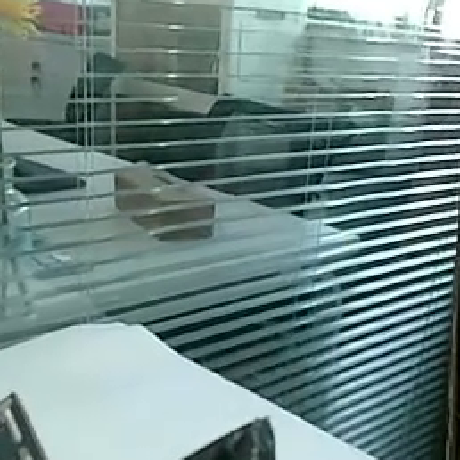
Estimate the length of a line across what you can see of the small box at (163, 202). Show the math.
Actual span ≈ 6.3 cm
Opposite edges: (150, 232), (175, 177)
Span in the image = √((175 − 150)² + (232 − 177)²) = 60 px
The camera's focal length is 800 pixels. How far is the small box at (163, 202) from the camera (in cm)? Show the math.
Distance = focal length × actual span / span in the image = 800 × 6.3 / 60 = 84.0 cm
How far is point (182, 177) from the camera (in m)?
0.842
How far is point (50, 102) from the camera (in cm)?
70.8
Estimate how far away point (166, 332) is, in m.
0.888
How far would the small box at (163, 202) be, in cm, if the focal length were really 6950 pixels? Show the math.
Distance = focal length × actual span / span in the image = 6950 × 6.3 / 60 = 729.8 cm
